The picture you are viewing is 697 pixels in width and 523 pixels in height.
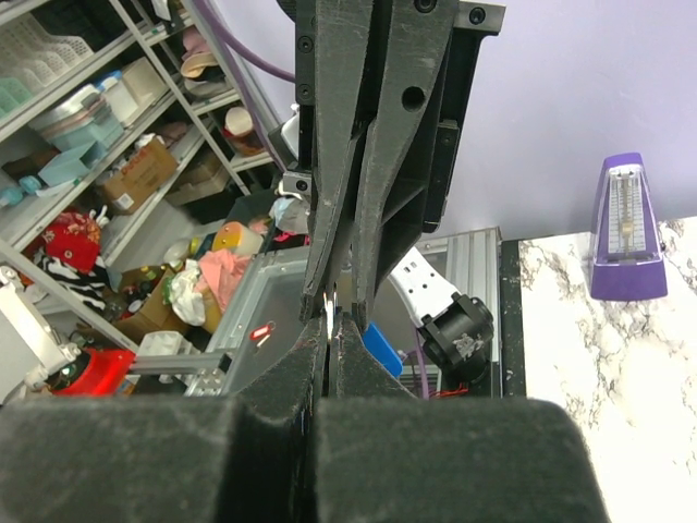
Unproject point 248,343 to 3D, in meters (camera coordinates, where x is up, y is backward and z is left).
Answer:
(-0.160, -0.855, 0.205)

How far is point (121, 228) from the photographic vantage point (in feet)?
6.66

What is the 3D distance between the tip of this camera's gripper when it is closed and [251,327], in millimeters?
774

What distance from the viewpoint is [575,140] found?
638 millimetres

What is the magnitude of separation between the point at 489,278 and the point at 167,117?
242.9cm

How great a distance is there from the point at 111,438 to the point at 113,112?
2.44 m

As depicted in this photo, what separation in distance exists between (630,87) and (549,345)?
1.201 ft

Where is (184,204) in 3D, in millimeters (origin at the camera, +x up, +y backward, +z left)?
(392, -2807, 1098)

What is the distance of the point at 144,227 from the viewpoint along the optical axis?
2564mm

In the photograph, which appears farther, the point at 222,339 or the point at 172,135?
the point at 172,135

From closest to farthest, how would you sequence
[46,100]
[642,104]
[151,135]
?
1. [642,104]
2. [46,100]
3. [151,135]

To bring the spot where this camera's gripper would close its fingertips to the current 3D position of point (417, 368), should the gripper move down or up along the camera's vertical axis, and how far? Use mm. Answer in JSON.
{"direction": "down", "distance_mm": 140}

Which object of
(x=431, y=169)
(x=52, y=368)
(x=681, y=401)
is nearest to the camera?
(x=431, y=169)

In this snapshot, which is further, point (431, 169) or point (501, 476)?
point (431, 169)

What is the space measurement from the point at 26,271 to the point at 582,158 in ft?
6.18

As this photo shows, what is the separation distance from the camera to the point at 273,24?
61.3 centimetres

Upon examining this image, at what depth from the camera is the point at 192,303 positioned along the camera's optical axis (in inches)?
76.75

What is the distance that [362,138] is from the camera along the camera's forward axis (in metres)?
0.15

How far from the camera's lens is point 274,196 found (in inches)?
100.85

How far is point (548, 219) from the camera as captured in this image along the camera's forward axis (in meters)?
0.76

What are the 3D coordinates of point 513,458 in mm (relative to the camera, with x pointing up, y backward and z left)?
(-14, -31, -12)

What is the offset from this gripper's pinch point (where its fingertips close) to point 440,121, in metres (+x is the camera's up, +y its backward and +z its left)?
(0.076, -0.021, -0.042)

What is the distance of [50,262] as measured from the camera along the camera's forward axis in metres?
1.71

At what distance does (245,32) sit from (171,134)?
2143mm

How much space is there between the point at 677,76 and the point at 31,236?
199.4cm

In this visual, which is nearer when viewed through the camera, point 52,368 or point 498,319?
point 498,319

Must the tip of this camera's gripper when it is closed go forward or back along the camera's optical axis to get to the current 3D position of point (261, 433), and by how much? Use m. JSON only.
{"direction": "back", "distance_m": 0.105}
